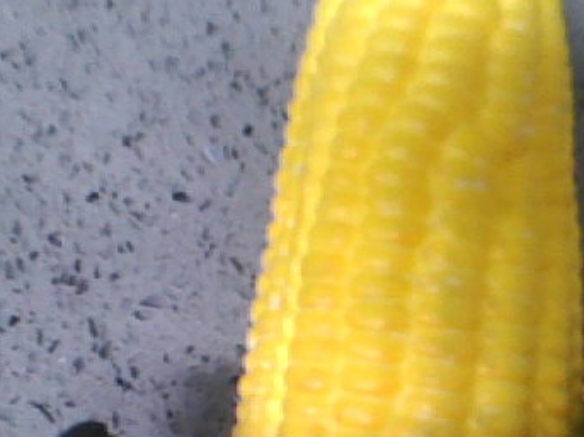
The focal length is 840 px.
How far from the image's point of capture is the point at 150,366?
149mm

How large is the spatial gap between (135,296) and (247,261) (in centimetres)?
2.1

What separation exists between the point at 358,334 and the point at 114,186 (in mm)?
68

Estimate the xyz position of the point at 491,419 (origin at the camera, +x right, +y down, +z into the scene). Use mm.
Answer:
(24, 24, 99)

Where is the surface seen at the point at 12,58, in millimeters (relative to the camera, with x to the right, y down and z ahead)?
(-52, -30, 163)

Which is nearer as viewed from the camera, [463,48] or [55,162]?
[463,48]

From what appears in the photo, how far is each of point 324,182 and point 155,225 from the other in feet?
0.166

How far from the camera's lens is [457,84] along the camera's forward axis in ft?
0.372

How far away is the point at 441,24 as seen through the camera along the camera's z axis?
0.381 ft

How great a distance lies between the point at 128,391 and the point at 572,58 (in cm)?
10.1

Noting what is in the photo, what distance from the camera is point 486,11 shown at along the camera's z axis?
0.387ft

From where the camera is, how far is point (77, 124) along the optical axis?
159 mm

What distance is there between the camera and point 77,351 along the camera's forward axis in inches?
5.94

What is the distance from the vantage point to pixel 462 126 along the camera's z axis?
4.40 inches

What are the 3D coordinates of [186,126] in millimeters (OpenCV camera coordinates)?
(-19, -17, 158)

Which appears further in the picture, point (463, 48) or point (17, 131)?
point (17, 131)

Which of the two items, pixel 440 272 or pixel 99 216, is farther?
pixel 99 216

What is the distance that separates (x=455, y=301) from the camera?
10.5 centimetres

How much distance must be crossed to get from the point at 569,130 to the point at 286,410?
5.7 centimetres

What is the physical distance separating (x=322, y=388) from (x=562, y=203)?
42mm

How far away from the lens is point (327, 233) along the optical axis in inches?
4.36
